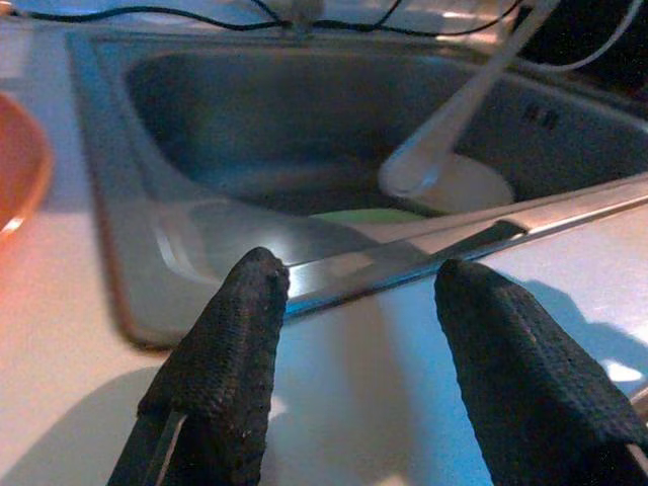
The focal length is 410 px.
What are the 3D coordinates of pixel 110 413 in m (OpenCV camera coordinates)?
(-0.052, 0.041, 0.098)

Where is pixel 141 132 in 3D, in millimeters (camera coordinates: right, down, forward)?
(-100, -59, 219)

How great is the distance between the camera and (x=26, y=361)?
0.105 meters

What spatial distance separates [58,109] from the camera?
23.6cm

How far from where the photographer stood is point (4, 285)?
12.3 centimetres

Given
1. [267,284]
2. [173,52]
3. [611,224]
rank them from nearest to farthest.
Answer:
[267,284] → [611,224] → [173,52]

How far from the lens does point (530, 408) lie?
6.2cm

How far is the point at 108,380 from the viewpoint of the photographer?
0.105 metres

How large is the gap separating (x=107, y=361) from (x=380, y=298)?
0.276 ft

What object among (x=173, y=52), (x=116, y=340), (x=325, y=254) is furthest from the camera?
(x=173, y=52)

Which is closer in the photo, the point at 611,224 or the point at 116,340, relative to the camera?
the point at 116,340

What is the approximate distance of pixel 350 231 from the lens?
0.559ft

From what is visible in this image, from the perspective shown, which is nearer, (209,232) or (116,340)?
(116,340)

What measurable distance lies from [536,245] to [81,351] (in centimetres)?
18.4

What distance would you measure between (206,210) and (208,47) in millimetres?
301

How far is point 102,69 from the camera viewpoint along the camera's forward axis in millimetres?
302

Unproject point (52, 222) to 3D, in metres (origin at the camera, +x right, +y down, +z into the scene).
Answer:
(-0.100, -0.007, 0.148)

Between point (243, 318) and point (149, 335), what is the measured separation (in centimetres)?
5.6

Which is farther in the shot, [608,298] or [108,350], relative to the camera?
[608,298]

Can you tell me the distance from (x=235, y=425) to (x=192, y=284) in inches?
3.07

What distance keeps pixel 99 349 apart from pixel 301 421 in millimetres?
58

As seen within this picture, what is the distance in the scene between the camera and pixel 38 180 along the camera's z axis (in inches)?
6.43

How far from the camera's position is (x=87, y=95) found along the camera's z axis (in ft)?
0.834
